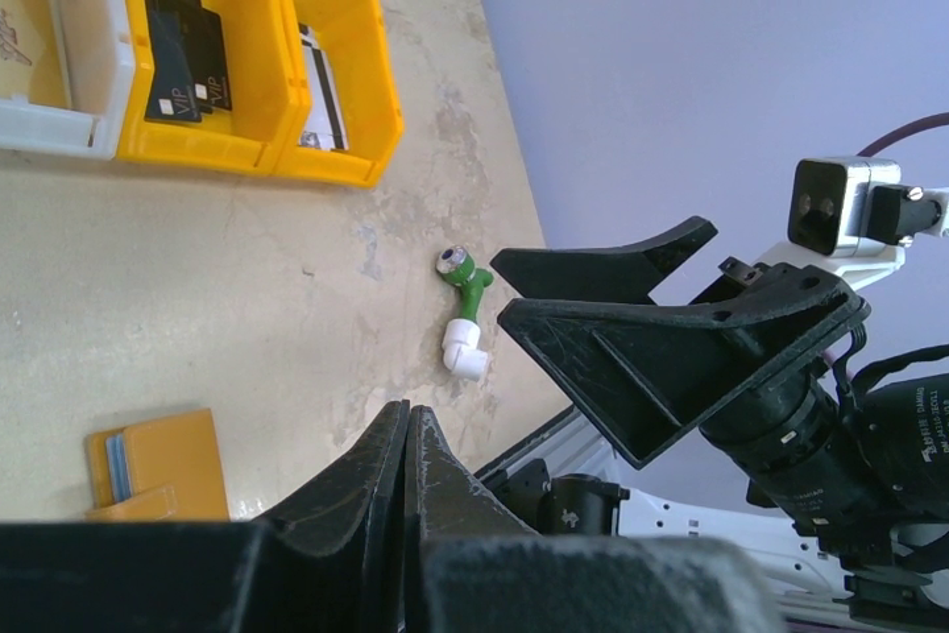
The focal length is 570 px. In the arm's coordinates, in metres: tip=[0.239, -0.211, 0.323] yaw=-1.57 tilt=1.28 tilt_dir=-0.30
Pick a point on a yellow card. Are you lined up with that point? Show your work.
Yellow card: pixel (9, 53)
Spot straight below the gripper: (68, 463)
Offset right in the image ≈ -0.086 m
Offset up in the image ≈ 0.239 m
Image right, in the arm's axes = (cos(yaw), sin(yaw)) = (cos(-1.57), sin(-1.57)) = (0.001, -1.000)
Image up, in the arm's axes = (-sin(yaw), cos(yaw)) = (1.000, 0.001)
Move = offset right * image right + offset up * image up = -0.086 * (0.001, -1.000) + 0.239 * (1.000, 0.001) = (0.239, 0.086) m
Target = tip + move = (0.239, -0.211) + (0.239, 0.086) = (0.478, -0.125) m
Distance to move = sqrt(0.239^2 + 0.086^2) = 0.254 m
Lined up (within 0.02 m)? 0.254 >= 0.02, so no
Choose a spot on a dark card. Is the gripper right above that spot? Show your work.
Dark card: pixel (173, 104)
Spot straight below the gripper: (68, 463)
Offset right in the image ≈ 0.011 m
Offset up in the image ≈ 0.259 m
Image right, in the arm's axes = (cos(yaw), sin(yaw)) = (cos(-1.57), sin(-1.57)) = (0.001, -1.000)
Image up, in the arm's axes = (-sin(yaw), cos(yaw)) = (1.000, 0.001)
Move = offset right * image right + offset up * image up = 0.011 * (0.001, -1.000) + 0.259 * (1.000, 0.001) = (0.259, -0.011) m
Target = tip + move = (0.239, -0.211) + (0.259, -0.011) = (0.498, -0.222) m
Distance to move = sqrt(0.259^2 + (-0.011)^2) = 0.259 m
Lined up (within 0.02 m)? 0.259 >= 0.02, so no
